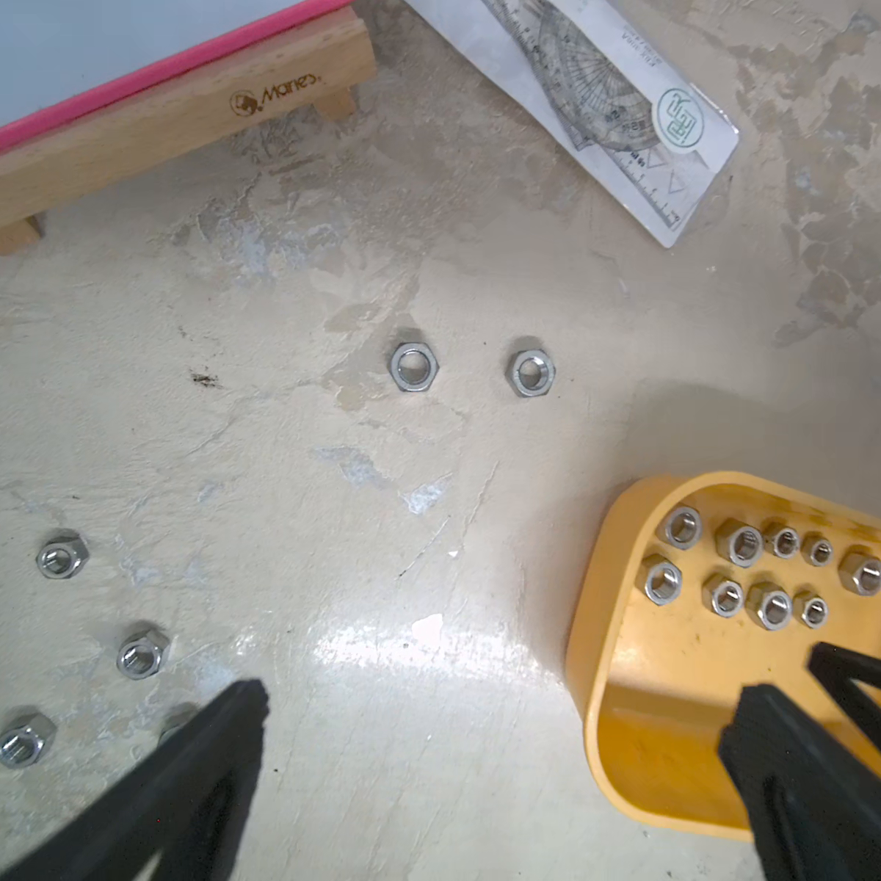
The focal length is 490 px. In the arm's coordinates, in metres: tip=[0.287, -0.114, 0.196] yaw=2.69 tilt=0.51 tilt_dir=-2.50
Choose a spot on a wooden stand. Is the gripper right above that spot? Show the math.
Wooden stand: at (302, 65)
Where the gripper would land: (427, 520)
Error right in the picture ≈ -0.052 m
Error up in the picture ≈ 0.180 m
Picture right, in the arm's axes = (cos(yaw), sin(yaw)) = (cos(2.69), sin(2.69)) = (-0.900, 0.436)
Picture up, in the arm's axes = (-sin(yaw), cos(yaw)) = (-0.436, -0.900)
Move = error right × picture right + error up × picture up = -0.052 × (-0.900, 0.436) + 0.180 × (-0.436, -0.900) = (-0.032, -0.185) m
Goal = tip + move = (0.287, -0.114) + (-0.032, -0.185) = (0.255, -0.299) m
Length of the move = √((-0.032)² + (-0.185)²) = 0.188 m
Lined up (within 0.02 m)? 0.188 ≥ 0.02, so no
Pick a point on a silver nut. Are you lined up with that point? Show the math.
Silver nut: at (23, 741)
Where the gripper would land: (427, 520)
Error right in the picture ≈ -0.185 m
Error up in the picture ≈ -0.089 m
Picture right, in the arm's axes = (cos(yaw), sin(yaw)) = (cos(2.69), sin(2.69)) = (-0.900, 0.436)
Picture up, in the arm's axes = (-sin(yaw), cos(yaw)) = (-0.436, -0.900)
Move = error right × picture right + error up × picture up = -0.185 × (-0.900, 0.436) + (-0.089) × (-0.436, -0.900) = (0.205, -0.001) m
Goal = tip + move = (0.287, -0.114) + (0.205, -0.001) = (0.492, -0.115) m
Length of the move = √(0.205² + (-0.001)²) = 0.205 m
Lined up (within 0.02 m)? 0.205 ≥ 0.02, so no
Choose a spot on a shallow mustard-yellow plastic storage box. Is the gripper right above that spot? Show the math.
Shallow mustard-yellow plastic storage box: at (659, 665)
Where the gripper would land: (427, 520)
Error right in the picture ≈ 0.138 m
Error up in the picture ≈ -0.088 m
Picture right, in the arm's axes = (cos(yaw), sin(yaw)) = (cos(2.69), sin(2.69)) = (-0.900, 0.436)
Picture up, in the arm's axes = (-sin(yaw), cos(yaw)) = (-0.436, -0.900)
Move = error right × picture right + error up × picture up = 0.138 × (-0.900, 0.436) + (-0.088) × (-0.436, -0.900) = (-0.086, 0.139) m
Goal = tip + move = (0.287, -0.114) + (-0.086, 0.139) = (0.201, 0.025) m
Length of the move = √((-0.086)² + 0.139²) = 0.163 m
Lined up (within 0.02 m)? 0.163 ≥ 0.02, so no
